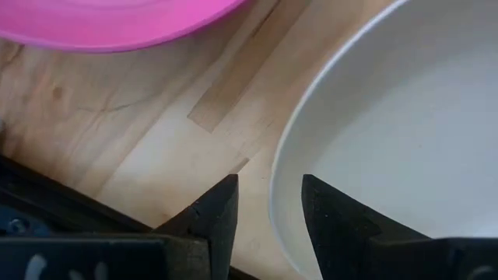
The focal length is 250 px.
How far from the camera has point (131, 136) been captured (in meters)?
0.138

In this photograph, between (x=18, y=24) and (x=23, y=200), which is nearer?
(x=18, y=24)

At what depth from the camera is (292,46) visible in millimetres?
119

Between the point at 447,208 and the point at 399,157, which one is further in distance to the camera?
the point at 447,208

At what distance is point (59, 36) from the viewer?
0.092 metres

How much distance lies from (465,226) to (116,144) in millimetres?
248

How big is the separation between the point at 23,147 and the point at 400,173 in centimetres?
22.2

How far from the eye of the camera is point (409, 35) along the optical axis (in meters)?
0.113

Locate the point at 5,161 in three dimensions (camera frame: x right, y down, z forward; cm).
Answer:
(-13.4, 1.1, 13.7)

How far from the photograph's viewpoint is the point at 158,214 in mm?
166

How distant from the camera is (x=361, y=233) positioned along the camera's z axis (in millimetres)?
62

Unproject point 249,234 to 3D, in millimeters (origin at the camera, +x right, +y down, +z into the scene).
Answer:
(-1, 66, 179)

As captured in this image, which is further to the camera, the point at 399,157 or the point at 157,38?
the point at 399,157

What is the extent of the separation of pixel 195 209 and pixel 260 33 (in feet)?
0.277

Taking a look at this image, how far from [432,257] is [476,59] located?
13.2cm

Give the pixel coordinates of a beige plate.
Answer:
(405, 133)

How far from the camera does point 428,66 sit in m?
0.125

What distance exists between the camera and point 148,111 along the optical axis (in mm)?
131
